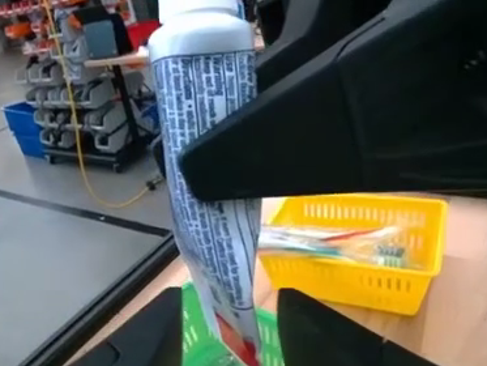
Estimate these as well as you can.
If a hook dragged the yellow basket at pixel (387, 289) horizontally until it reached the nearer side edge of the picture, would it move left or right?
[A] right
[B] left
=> A
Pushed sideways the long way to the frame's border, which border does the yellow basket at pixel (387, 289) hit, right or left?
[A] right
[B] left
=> B
